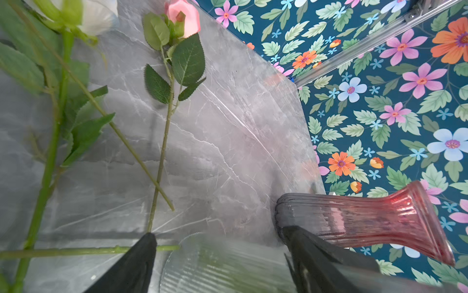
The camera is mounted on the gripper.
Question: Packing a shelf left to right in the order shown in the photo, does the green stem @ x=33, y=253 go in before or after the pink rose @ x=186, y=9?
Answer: before

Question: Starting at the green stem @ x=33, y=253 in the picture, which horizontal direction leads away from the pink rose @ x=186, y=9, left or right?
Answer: left

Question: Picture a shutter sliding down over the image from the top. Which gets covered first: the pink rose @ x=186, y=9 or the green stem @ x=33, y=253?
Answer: the pink rose

